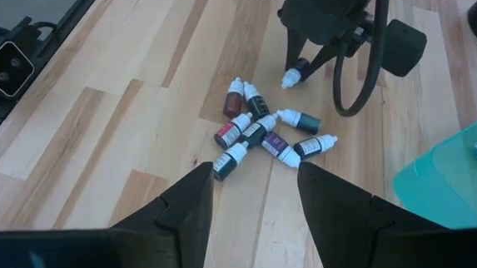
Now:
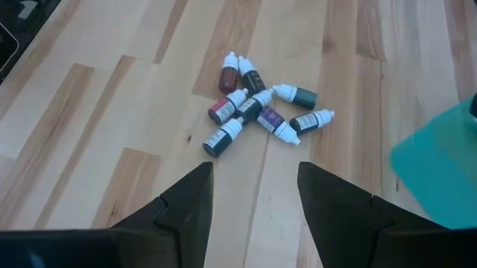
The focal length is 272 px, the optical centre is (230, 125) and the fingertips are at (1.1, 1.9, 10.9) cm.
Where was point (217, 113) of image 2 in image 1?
[223, 138]
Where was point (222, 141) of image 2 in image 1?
[227, 165]
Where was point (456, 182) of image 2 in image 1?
[459, 210]
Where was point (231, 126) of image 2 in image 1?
[235, 151]
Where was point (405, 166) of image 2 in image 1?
[408, 191]
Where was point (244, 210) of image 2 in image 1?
[248, 235]
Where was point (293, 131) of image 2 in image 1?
[297, 155]
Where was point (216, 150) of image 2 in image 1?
[221, 174]
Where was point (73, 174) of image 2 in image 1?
[81, 195]
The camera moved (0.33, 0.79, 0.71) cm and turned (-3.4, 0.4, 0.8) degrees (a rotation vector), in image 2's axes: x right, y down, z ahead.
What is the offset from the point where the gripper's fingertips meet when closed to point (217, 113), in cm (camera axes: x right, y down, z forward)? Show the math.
In image 1: (223, 138)
Lens distortion: small
Without the rotation = (223, 138) rotated by (3.4, -0.4, -0.8) degrees = (221, 122)
Shift in y = 122 - 113 = 9 px, too small to triangulate
Estimated depth ~ 26.2 cm
Right of the camera = (x - centre x) * depth / focal length = (217 - 230) * 26.2 / 272 = -1.3 cm
Down from the camera = (y - centre y) * depth / focal length = (113 - 125) * 26.2 / 272 = -1.2 cm
From the fingertips = (right, down, depth) - fingertips = (-1.3, -1.2, 26.2) - (1.1, 1.9, 10.9) = (-2.4, -3.1, 15.3) cm
If I closed now, would that point be between the fingertips? no
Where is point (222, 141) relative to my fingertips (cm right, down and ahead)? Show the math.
In image 1: (227, 165)
Lens distortion: small
Without the rotation = (227, 165) rotated by (3.4, -0.4, -0.8) degrees = (226, 149)
Shift in y = 149 - 141 = 8 px, too small to triangulate
Estimated depth ~ 25.2 cm
Right of the camera = (x - centre x) * depth / focal length = (222 - 230) * 25.2 / 272 = -0.7 cm
Down from the camera = (y - centre y) * depth / focal length = (141 - 125) * 25.2 / 272 = 1.5 cm
From the fingertips = (right, down, depth) - fingertips = (-0.7, 1.5, 25.2) - (1.1, 1.9, 10.9) = (-1.8, -0.4, 14.3) cm
If I closed now, would that point be between the fingertips? no
